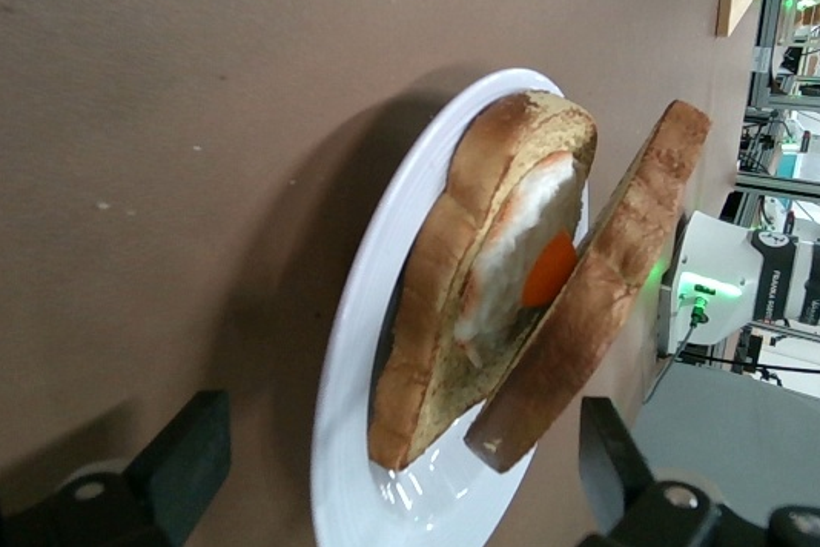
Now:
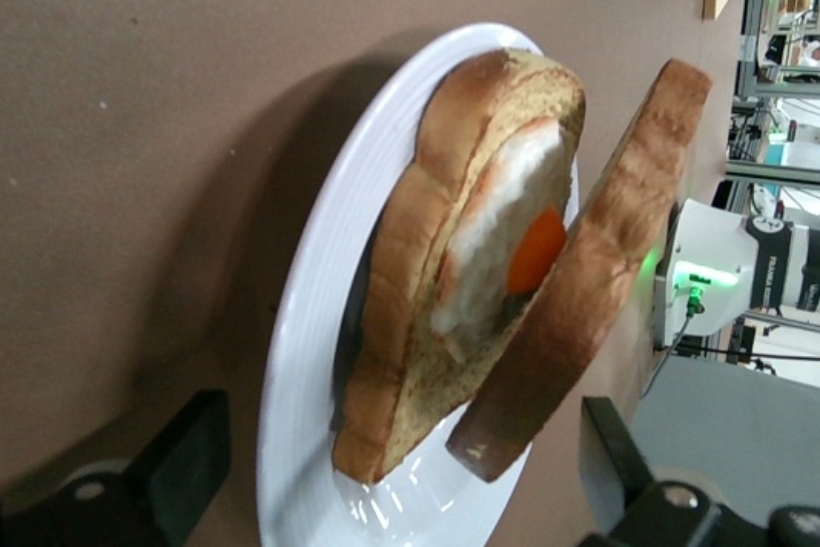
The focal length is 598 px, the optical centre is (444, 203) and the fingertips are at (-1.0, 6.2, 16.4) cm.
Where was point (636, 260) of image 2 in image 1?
[636, 285]
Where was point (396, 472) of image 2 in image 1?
[419, 461]
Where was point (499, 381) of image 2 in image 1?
[514, 386]
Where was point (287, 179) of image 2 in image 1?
[335, 203]
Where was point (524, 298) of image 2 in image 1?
[536, 311]
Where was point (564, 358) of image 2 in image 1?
[570, 368]
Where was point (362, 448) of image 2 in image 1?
[391, 439]
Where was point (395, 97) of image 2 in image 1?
[433, 140]
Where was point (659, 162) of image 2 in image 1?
[660, 197]
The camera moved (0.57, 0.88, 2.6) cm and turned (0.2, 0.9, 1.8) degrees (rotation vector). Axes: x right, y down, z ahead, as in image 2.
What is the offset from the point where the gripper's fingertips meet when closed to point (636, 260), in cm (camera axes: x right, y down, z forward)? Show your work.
Match in image 1: (636, 285)
Lens distortion: small
Without the rotation = (636, 285) rotated by (-0.2, -0.9, -1.8) degrees = (628, 281)
Parallax in y = 281 - 260 = 21 px
Pixels from centre = 281 - 203 = 78 px
Depth = (focal length * move down - pixels from centre * move ahead) / parallax = (598 * 0.88 - 78 * 2.6) / 21 = (526.24 - 202.8) / 21 = 323.44 / 21 = 15.4 cm
Right of the camera = (x - centre x) * depth / focal length = (636 - 444) * 15.4 / 598 = 4.9 cm
Down from the camera = (y - centre y) * depth / focal length = (260 - 203) * 15.4 / 598 = 1.5 cm
From the fingertips = (right, down, depth) - fingertips = (4.9, 1.5, 15.4) - (-1.0, 6.2, 16.4) = (5.9, -4.7, -1.0) cm
Between the fingers? no
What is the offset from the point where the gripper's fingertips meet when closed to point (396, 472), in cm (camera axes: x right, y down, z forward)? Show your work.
Match in image 1: (419, 461)
Lens distortion: small, but the point shifts too little to triangulate reliably
Depth ~ 21.5 cm
Right of the camera = (x - centre x) * depth / focal length = (396 - 444) * 21.5 / 598 = -1.7 cm
Down from the camera = (y - centre y) * depth / focal length = (472 - 203) * 21.5 / 598 = 9.7 cm
From the fingertips = (right, down, depth) - fingertips = (-1.7, 9.7, 21.5) - (-1.0, 6.2, 16.4) = (-0.7, 3.5, 5.1) cm
Between the fingers? no
